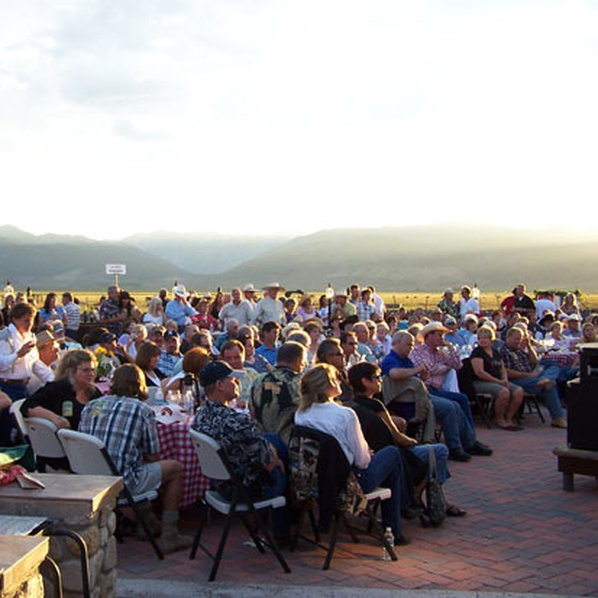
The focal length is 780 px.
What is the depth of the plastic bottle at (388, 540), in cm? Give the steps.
Opposite edges: (389, 527), (387, 560)
Real size ≈ 22.8 cm
Size in the image = sqrt((389 - 387)^2 + (560 - 527)^2) = 33 px
Distance = focal length * real size / size in the image = 780 * 22.8 / 33 = 538.9 cm
